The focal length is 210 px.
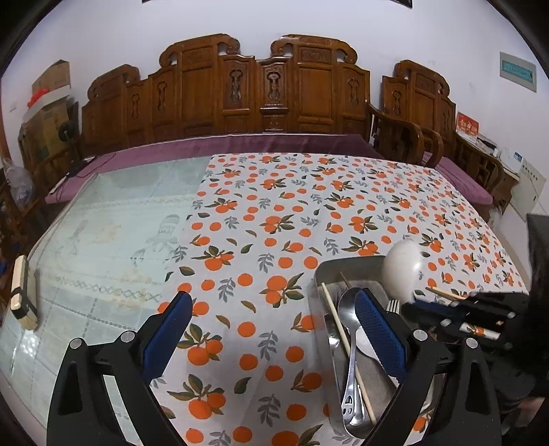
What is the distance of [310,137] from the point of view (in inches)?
41.52

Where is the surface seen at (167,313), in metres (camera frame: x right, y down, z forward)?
(-0.050, 0.038, 0.085)

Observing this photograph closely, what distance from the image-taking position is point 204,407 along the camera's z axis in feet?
0.529

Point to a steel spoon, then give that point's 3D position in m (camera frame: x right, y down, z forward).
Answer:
(348,315), at (0.090, 0.099, 0.230)

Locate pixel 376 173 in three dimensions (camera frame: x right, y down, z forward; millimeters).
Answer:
(296, -173, 544)

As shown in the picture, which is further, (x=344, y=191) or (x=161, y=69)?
(x=161, y=69)

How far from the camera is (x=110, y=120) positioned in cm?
100.4

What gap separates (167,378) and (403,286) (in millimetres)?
270

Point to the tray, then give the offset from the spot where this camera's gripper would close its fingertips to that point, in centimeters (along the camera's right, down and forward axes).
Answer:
[350,269], offset (10.2, 1.4, 13.5)

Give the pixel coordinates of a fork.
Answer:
[393, 305]

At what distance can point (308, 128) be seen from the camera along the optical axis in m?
1.126

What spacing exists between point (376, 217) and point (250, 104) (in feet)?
3.396

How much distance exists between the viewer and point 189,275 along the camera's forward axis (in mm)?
291

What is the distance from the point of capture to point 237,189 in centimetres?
46.2

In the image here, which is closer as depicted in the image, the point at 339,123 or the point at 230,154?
the point at 230,154

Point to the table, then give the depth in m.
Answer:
[113, 247], 0.333 m

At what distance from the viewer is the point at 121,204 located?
17.16 inches

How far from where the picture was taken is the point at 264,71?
3.153ft

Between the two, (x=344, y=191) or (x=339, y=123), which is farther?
(x=339, y=123)

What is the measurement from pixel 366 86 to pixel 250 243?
1.283 metres

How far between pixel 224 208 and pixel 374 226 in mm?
297
